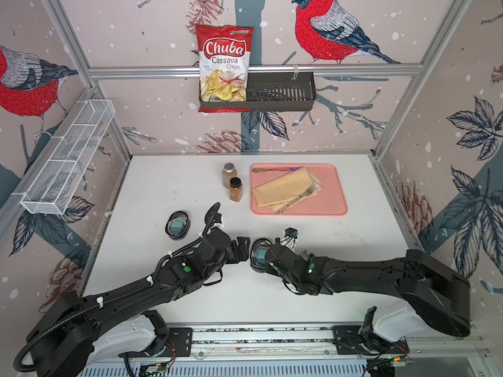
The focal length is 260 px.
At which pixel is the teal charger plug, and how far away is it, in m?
(176, 227), 0.957 m
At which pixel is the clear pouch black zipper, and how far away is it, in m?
(177, 225), 0.969 m
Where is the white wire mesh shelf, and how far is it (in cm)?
(49, 191), 70.9 cm
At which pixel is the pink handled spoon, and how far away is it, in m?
(259, 170), 1.160 m
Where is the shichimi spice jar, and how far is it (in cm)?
(229, 172), 103.7 cm
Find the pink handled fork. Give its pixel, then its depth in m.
(312, 188), 1.076 m
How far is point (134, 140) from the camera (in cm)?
121.2
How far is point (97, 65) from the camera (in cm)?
94.5
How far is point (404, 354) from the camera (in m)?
0.719
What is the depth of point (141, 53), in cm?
91.5
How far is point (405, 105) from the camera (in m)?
1.049
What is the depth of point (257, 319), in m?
0.781
